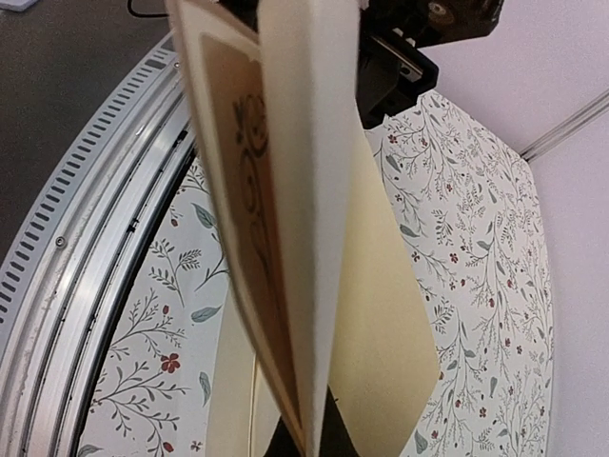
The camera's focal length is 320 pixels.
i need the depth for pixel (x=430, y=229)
447 mm
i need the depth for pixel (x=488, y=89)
635 mm
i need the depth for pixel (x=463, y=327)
405 mm
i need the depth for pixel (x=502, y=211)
559 mm
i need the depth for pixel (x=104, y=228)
276 mm
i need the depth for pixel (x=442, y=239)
451 mm
